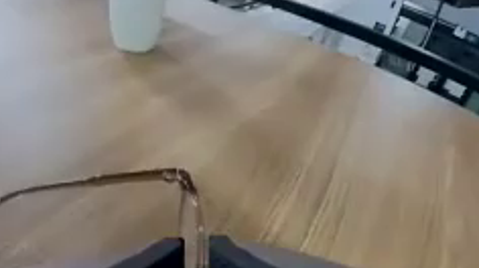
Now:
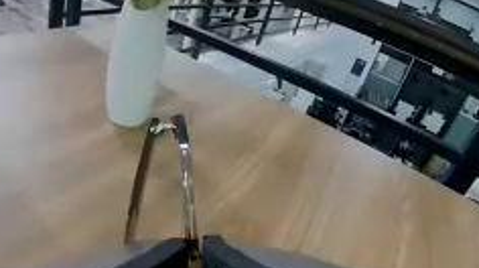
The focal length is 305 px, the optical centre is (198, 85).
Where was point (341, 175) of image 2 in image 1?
[372, 100]
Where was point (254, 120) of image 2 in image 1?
[273, 49]
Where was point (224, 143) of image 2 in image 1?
[241, 68]
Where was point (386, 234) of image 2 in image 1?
[427, 157]
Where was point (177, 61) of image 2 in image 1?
out of view
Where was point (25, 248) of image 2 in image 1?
[13, 163]
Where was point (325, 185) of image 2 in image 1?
[355, 108]
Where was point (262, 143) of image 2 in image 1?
[283, 68]
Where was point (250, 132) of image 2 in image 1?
[269, 59]
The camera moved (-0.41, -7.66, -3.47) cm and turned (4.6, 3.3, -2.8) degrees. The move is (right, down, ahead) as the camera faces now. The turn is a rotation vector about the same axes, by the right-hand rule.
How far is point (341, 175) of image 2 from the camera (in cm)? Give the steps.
Match in image 1: (372, 100)
Lens distortion: too large to triangulate
Estimated depth ≈ 45.1 cm
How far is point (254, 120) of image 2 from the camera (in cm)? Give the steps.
Match in image 1: (273, 49)
Lens distortion: small
With the camera's turn undone = (273, 49) rotated by (-4.6, -3.3, 2.8) degrees = (255, 77)
Shift in y = 77 - 120 = -43 px
Pixels from centre = 77 - 85 = -8 px
Depth = (focal length × move down - pixels from centre × move ahead) / shift = (305 × (-7.66) - (-8) × (-3.47)) / (-43) = (-2336.3 - 27.76) / (-43) = -2364.06 / (-43) = 55.0 cm
